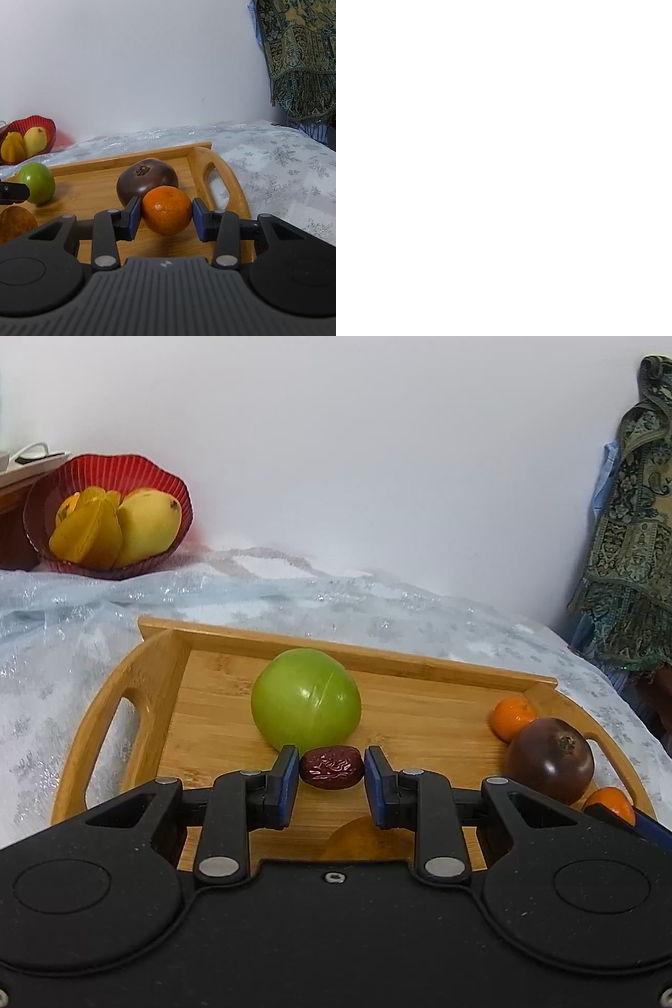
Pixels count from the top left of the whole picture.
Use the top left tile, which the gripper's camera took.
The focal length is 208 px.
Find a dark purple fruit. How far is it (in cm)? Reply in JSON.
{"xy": [147, 181], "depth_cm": 20.0}
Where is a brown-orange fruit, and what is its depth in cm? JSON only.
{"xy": [16, 224], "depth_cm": 15.1}
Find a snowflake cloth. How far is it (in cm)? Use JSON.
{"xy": [309, 185], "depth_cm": 22.0}
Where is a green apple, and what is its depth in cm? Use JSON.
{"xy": [37, 183], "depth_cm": 23.7}
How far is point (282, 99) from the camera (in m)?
0.497
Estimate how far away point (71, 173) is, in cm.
33.8
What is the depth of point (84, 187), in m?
0.292
